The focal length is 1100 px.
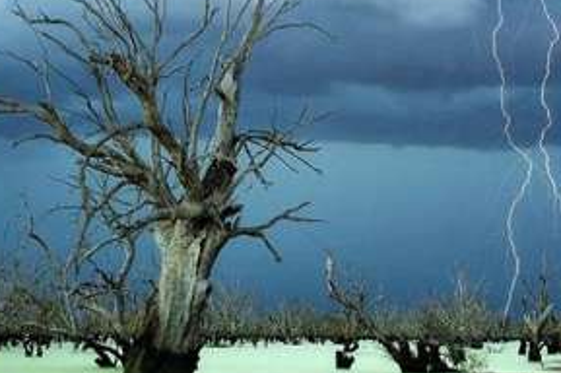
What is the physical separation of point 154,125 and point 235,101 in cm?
177

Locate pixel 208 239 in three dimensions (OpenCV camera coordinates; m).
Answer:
(-1.28, 0.96, 19.84)

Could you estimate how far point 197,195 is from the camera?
1973cm

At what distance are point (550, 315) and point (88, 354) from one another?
1158 inches

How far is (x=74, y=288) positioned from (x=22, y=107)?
3613 millimetres

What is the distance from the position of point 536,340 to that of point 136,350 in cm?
4547

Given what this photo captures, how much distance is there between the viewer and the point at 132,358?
20.0 meters

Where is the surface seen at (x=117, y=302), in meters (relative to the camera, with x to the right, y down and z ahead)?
(-3.76, 2.68, 25.84)

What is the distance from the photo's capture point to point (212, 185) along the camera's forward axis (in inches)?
790

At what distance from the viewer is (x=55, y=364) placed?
44.8 meters

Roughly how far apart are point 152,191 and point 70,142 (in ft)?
5.32

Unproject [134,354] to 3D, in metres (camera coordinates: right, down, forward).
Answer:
(-2.60, 3.01, 19.94)

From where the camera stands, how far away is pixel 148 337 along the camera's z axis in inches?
778

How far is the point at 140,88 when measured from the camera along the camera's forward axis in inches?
758

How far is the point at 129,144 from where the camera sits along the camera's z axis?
19646 millimetres

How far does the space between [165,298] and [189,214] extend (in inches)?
59.7

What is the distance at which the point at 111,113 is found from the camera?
63.5 feet

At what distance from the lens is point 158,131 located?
19276mm
